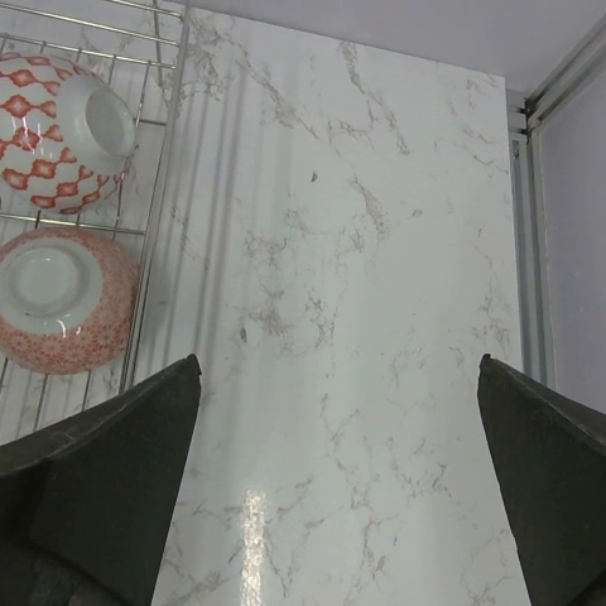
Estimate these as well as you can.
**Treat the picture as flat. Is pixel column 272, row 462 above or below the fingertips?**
Below.

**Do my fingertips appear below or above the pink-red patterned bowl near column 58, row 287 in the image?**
Below.

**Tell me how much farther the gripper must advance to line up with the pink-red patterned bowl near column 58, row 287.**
14 cm.

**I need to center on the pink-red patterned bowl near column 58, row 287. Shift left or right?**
Left.

